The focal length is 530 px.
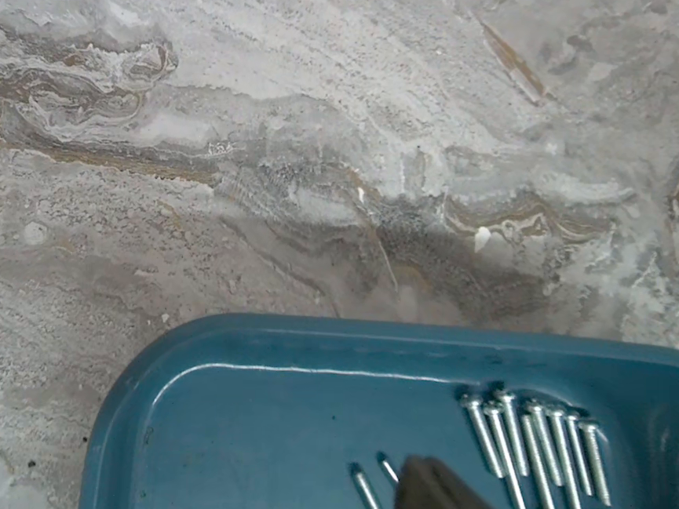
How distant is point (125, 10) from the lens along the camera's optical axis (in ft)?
0.787

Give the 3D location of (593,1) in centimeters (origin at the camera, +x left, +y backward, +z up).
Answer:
(-13.4, -33.1, 13.3)

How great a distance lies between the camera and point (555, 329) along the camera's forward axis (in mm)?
298

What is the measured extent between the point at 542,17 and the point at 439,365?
0.617ft

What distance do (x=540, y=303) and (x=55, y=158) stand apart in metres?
0.241

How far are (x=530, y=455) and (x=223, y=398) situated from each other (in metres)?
0.137

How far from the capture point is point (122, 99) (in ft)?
0.771

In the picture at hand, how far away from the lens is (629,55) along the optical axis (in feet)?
1.094

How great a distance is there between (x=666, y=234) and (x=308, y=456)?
0.210 m

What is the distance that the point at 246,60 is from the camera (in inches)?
10.20

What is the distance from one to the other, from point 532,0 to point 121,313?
0.885ft

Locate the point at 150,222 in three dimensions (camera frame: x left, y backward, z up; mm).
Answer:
(87, -235, 13)

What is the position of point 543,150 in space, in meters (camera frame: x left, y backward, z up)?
(-0.098, -0.309, 0.052)

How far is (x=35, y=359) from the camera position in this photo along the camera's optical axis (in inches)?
8.31

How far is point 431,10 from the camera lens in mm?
298

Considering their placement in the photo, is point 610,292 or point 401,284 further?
point 610,292

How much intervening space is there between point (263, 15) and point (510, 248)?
164mm

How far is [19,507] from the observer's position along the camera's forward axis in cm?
20.4

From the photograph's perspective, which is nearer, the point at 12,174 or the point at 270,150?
the point at 12,174

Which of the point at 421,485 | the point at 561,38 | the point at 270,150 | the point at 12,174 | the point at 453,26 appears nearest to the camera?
the point at 421,485

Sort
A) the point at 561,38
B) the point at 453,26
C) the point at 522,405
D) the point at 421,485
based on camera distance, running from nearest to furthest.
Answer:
the point at 421,485 < the point at 522,405 < the point at 453,26 < the point at 561,38

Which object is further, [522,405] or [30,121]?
[522,405]

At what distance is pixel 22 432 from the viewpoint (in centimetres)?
20.7
